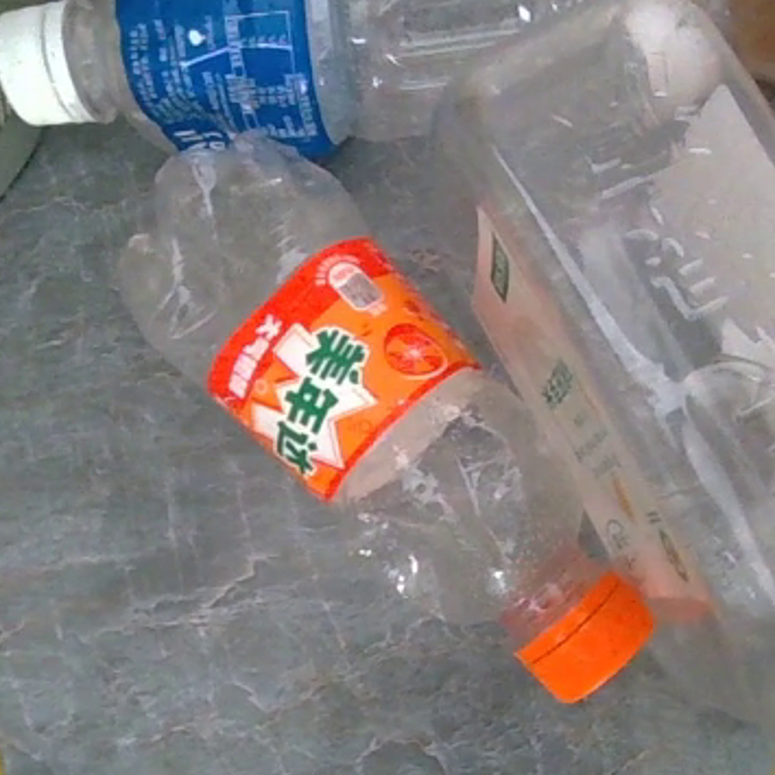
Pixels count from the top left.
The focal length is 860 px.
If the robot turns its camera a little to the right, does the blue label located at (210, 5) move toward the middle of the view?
no

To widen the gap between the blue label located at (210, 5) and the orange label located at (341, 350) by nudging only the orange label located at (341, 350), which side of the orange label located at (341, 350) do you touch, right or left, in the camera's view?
left

